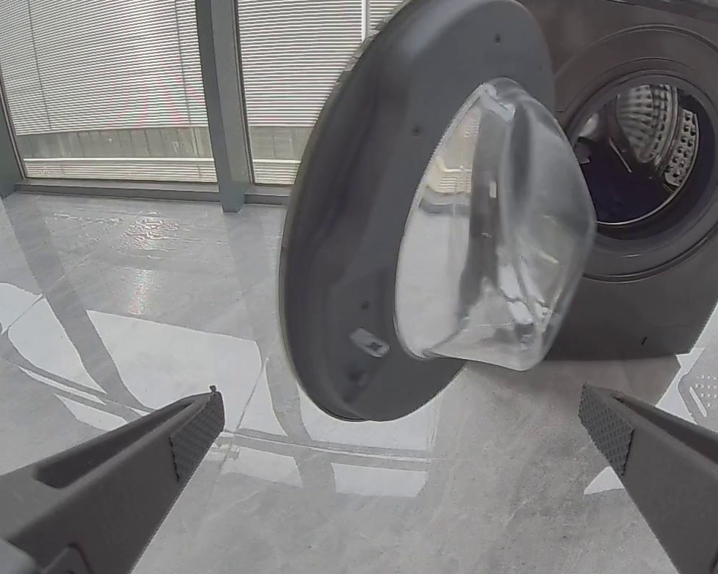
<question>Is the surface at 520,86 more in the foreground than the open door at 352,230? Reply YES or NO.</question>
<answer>NO</answer>
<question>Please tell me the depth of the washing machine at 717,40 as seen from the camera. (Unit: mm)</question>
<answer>approximately 334 mm</answer>
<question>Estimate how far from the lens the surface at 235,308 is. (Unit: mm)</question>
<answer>approximately 987 mm</answer>
